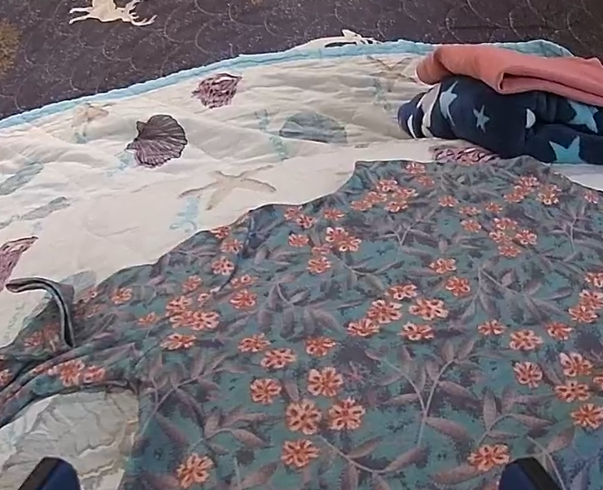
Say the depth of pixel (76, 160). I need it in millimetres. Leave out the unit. 823
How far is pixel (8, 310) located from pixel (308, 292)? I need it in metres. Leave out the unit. 0.352
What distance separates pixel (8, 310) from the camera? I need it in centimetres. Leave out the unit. 47.0
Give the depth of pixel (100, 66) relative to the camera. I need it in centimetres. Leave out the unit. 100.6
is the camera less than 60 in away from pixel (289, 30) Yes.
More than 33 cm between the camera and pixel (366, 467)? No.
